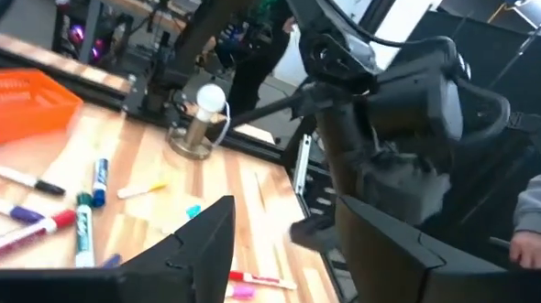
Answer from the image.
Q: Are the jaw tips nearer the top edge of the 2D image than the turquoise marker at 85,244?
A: yes
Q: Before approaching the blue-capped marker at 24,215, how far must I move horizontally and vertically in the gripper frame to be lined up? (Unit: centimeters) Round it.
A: 30 left and 13 down
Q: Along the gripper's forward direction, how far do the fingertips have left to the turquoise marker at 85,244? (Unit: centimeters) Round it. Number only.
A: 20
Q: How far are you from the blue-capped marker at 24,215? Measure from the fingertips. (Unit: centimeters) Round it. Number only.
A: 38
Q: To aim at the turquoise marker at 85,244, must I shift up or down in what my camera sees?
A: down
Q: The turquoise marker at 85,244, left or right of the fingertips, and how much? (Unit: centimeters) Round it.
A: 22 left
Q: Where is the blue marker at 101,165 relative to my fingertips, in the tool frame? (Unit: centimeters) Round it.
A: 27 left, 11 down and 34 forward
